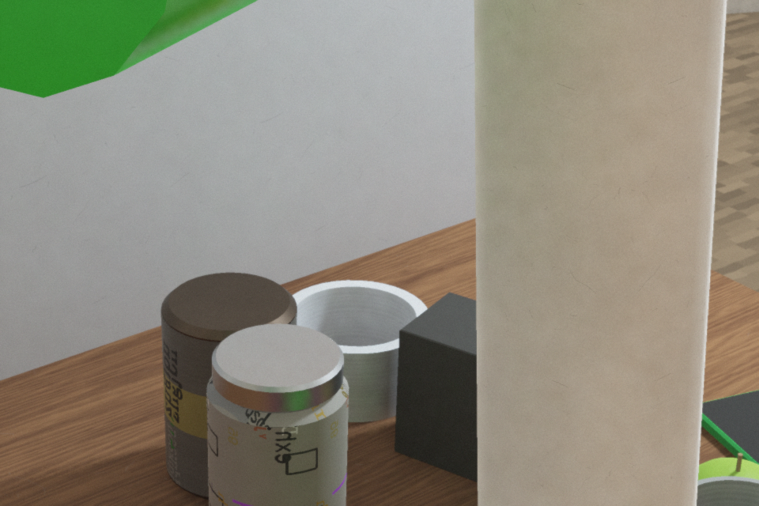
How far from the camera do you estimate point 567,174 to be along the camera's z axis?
0.520m

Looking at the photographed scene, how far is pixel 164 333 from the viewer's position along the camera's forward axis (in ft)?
2.887

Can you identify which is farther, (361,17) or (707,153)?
(361,17)

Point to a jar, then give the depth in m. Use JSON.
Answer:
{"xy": [277, 419], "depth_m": 0.792}

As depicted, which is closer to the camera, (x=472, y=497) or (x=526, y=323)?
(x=526, y=323)

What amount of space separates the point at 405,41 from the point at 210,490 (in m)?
0.412

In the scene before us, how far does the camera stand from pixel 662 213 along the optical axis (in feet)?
1.733

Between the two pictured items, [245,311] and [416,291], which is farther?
[416,291]

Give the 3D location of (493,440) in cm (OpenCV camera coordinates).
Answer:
(4.1, 6.7, 58.5)

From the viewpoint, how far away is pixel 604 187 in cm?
52.0

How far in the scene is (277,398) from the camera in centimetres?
78.7

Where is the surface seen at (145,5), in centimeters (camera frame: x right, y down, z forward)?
(-5.4, -5.7, 37.8)

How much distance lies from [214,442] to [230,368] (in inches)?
1.65

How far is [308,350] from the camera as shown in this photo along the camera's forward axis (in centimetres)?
81.8

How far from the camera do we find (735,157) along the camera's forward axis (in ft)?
12.292

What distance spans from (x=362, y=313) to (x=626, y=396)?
0.504 m

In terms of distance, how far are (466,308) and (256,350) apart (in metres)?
0.171

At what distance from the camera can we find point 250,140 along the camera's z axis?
3.522 ft
